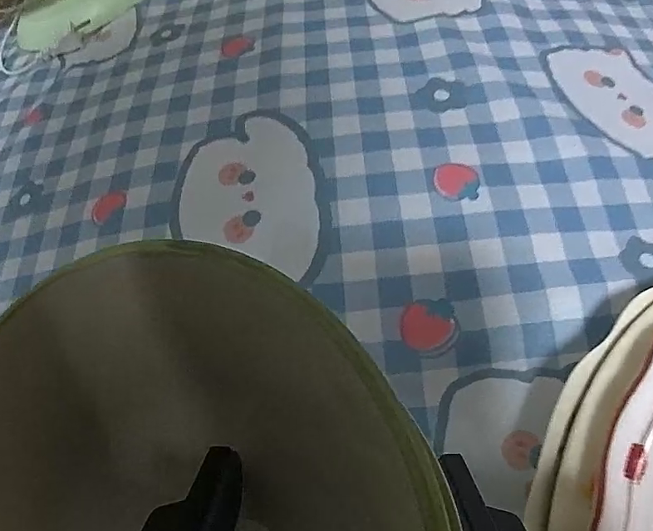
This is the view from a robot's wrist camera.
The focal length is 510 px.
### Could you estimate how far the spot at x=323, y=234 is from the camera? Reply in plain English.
Relative to the camera, the spot at x=323, y=234 sits at a depth of 23.9 cm.

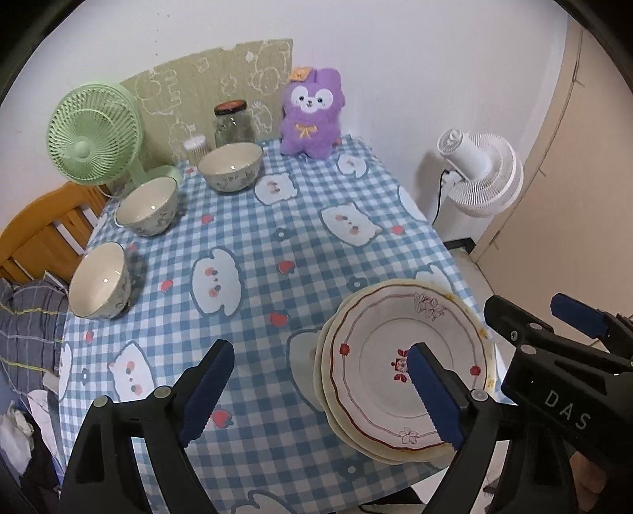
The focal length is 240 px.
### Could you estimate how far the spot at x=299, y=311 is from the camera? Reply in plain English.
Relative to the camera, the spot at x=299, y=311 sits at a depth of 30.3 cm.

